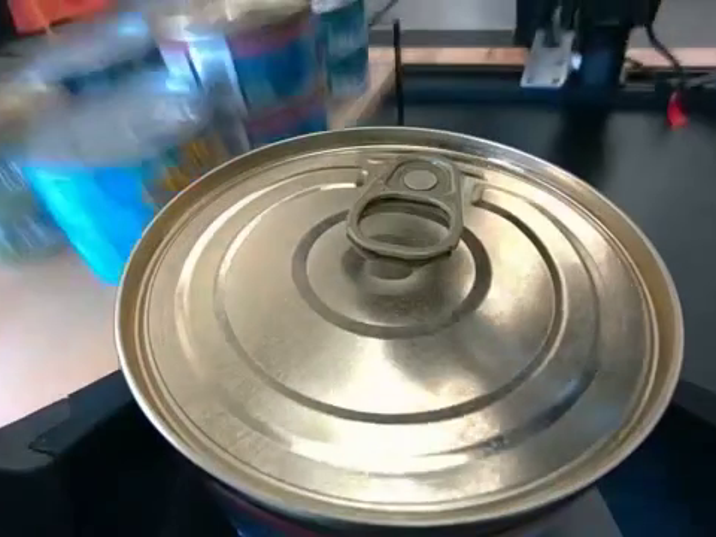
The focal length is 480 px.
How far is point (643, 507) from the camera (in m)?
0.080
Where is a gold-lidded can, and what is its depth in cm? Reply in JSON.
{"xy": [400, 300], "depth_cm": 7.8}
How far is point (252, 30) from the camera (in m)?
0.228
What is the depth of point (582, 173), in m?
0.466
